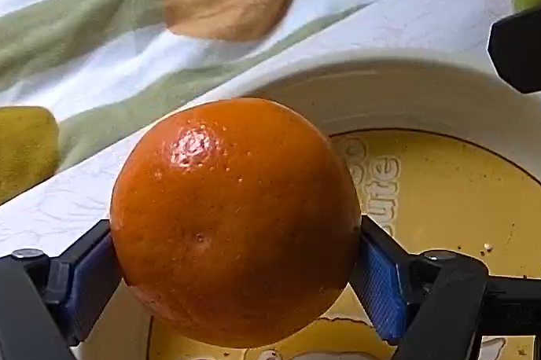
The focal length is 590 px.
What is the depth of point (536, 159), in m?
0.192
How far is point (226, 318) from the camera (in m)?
0.118
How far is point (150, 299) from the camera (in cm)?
12.5
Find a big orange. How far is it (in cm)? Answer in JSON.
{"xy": [233, 217], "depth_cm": 11.5}
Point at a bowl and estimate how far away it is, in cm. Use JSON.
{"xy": [455, 160], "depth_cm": 20.4}
